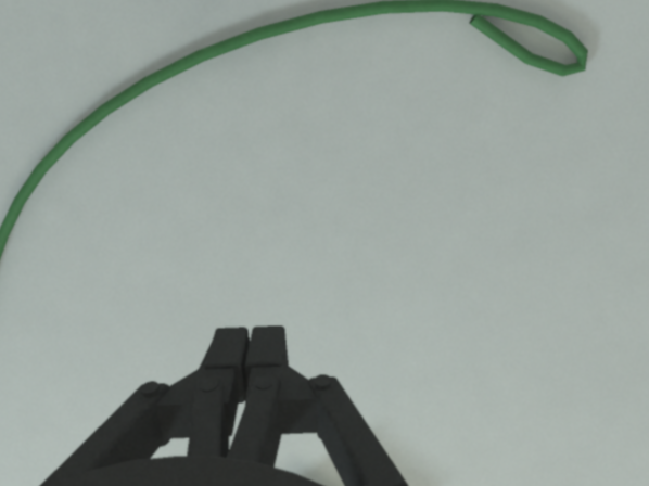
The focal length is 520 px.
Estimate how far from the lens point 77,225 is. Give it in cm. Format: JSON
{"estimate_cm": 22.9}
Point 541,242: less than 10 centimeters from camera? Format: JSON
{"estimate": false}
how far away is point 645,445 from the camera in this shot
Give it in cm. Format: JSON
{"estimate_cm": 30.3}
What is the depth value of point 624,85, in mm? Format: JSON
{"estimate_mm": 209}
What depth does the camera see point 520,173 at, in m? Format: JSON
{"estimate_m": 0.225}
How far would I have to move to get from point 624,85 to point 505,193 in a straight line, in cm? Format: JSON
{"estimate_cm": 6.3}
